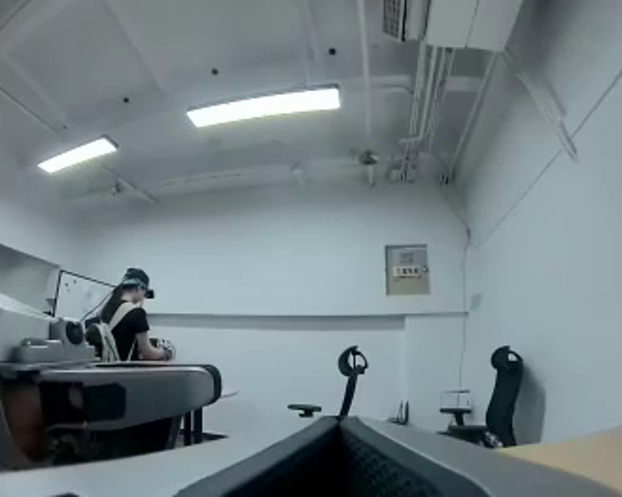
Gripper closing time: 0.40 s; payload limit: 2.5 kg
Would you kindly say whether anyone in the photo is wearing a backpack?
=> Yes, someone is.
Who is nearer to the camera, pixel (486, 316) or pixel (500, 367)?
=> Pixel (500, 367)
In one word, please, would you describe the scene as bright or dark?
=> Bright
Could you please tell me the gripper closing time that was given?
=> The gripper closing time is 0.40 s.
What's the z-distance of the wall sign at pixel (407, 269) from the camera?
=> Roughly 303 cm
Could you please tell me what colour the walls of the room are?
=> The walls are white.
